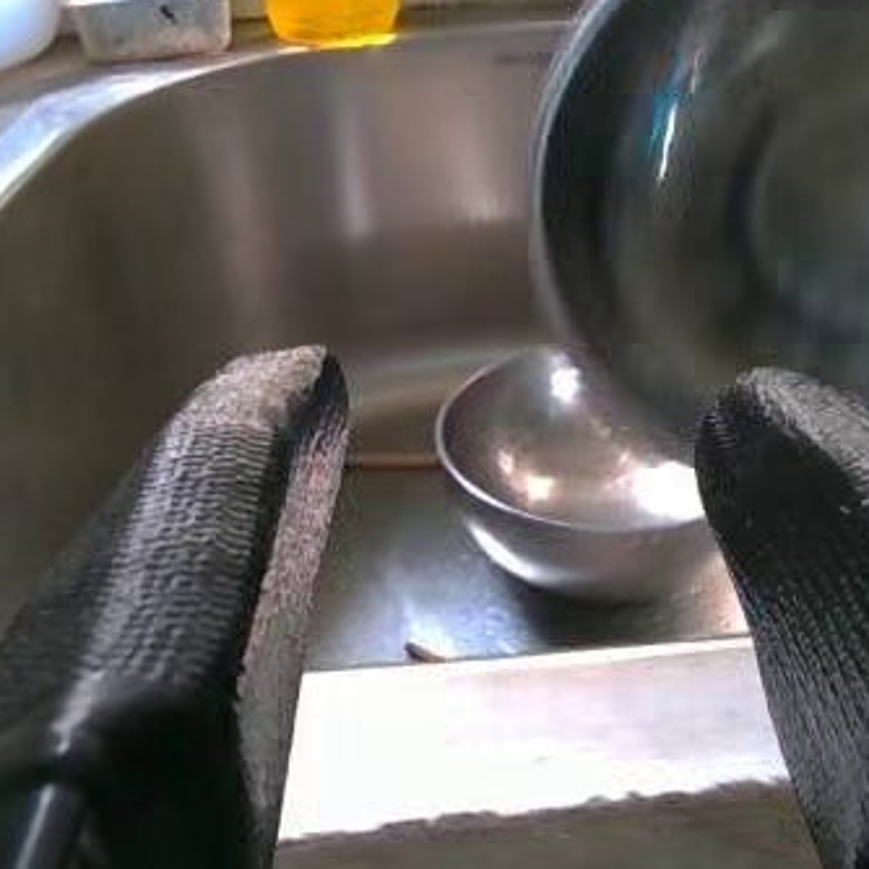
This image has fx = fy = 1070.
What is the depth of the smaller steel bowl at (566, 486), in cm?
46.5
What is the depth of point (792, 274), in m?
0.230
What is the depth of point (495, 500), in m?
0.424
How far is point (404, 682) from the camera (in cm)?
14.1
